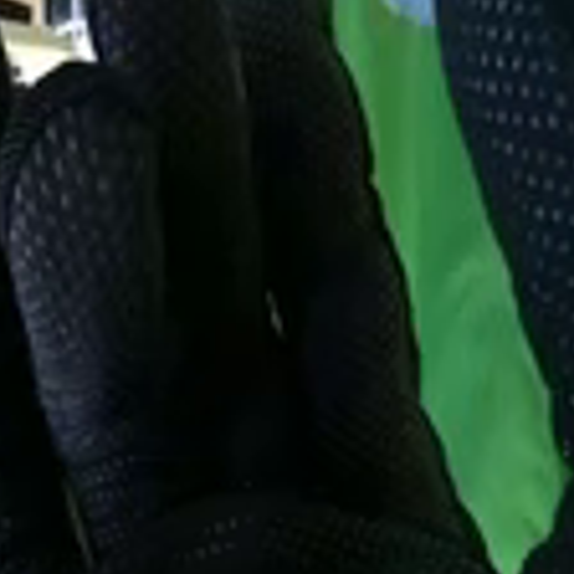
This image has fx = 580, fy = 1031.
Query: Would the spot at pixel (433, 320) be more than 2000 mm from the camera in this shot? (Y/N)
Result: N
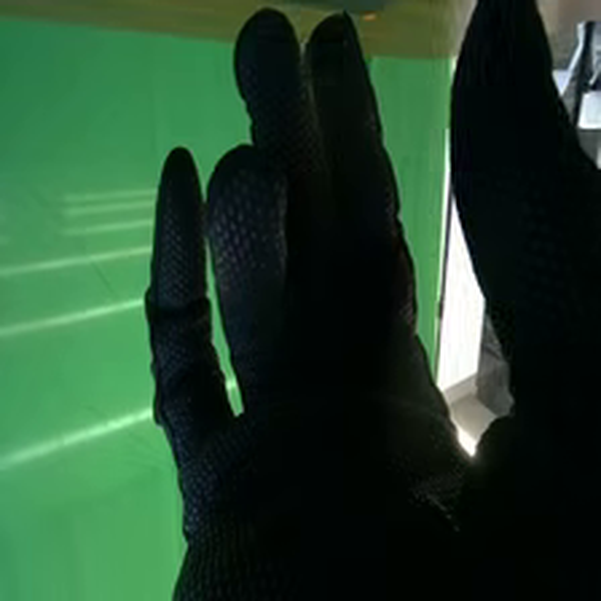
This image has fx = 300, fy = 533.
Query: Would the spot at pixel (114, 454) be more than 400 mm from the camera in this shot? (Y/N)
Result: Y
